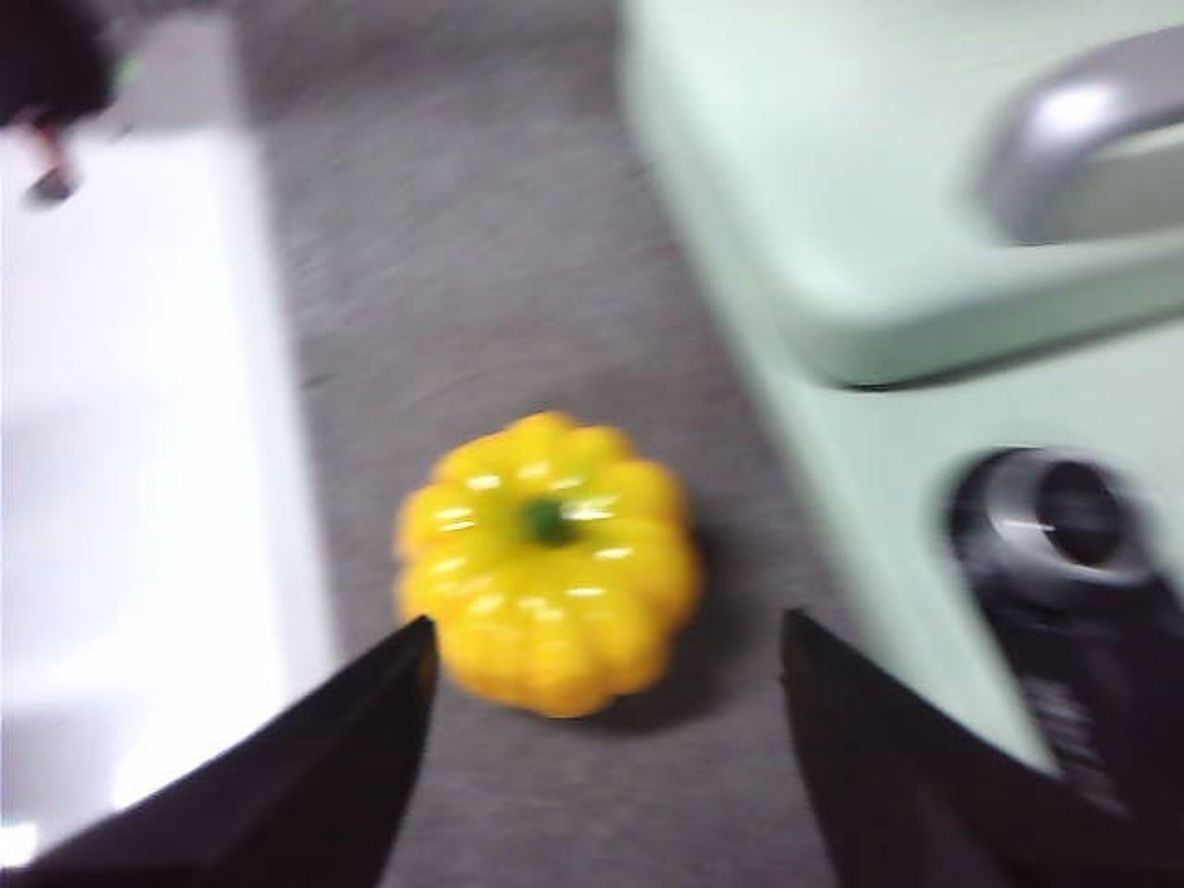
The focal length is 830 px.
To push the lid away from the glossy yellow pumpkin, should I put my hand on the right or left side of the lid, as seen from the camera?
(a) left
(b) right
(a)
If every pixel's x is replaced by image width minus x, does the lid then sit to the left or right of the glossy yellow pumpkin?
(a) left
(b) right
(a)
